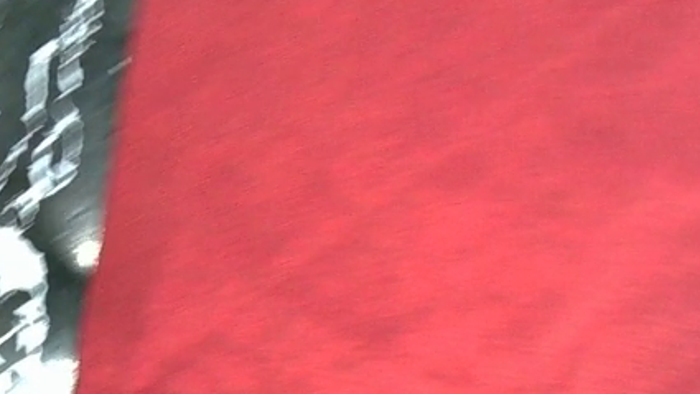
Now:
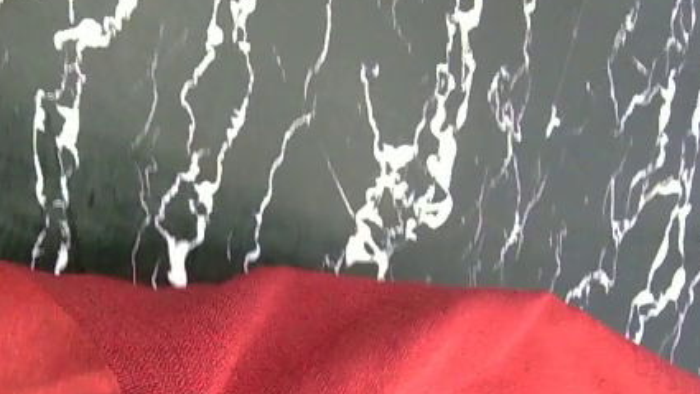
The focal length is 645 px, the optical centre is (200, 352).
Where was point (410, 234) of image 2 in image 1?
out of view
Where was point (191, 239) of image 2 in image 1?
out of view
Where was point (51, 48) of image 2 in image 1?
out of view
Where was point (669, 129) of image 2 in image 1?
out of view
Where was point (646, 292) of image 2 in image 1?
out of view
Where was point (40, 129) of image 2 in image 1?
out of view
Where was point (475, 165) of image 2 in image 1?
out of view
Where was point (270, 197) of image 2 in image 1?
out of view
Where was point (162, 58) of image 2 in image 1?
out of view
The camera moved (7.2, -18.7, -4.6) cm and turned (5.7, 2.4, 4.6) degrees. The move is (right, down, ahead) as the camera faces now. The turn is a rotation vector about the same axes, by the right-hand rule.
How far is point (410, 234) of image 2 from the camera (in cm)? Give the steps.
Same point in image 1: out of view, so can't triangulate
Depth by eye ≈ 33.6 cm
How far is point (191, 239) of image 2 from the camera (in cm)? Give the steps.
Same point in image 1: out of view, so can't triangulate
Depth by eye ≈ 28.9 cm
